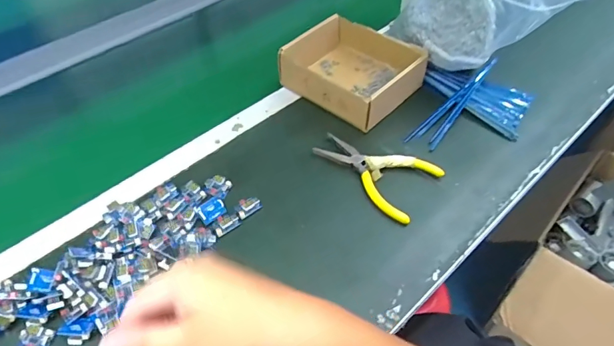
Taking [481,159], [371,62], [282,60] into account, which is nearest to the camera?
[481,159]

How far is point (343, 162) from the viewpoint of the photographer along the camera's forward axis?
1.757 feet

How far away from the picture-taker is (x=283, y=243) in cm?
46.8

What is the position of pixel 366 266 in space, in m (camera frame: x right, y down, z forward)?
(0.061, 0.097, 0.451)

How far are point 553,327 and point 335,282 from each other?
75.2 cm

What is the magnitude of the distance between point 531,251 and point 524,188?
42.8 centimetres

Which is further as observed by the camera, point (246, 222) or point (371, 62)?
point (371, 62)

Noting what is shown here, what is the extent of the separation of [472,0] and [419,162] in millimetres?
272

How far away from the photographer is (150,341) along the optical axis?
0.957ft

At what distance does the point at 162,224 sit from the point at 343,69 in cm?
36.1

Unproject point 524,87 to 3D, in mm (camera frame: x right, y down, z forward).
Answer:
(410, -161, 835)

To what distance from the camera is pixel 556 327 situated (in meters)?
0.94

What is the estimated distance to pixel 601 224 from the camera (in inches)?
37.94

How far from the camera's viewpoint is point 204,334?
0.30 meters

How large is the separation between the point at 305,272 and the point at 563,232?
2.448 ft

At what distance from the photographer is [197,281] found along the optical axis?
1.011 ft

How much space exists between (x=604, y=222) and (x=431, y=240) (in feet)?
2.32

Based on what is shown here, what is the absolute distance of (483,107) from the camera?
0.60 metres

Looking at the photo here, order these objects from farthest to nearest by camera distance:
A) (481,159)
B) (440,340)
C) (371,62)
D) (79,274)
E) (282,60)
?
(371,62) → (282,60) → (481,159) → (440,340) → (79,274)

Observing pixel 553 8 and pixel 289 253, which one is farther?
pixel 553 8

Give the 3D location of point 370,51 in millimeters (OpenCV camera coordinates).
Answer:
(98, -188, 681)

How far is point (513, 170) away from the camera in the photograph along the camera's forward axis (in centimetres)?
53.9
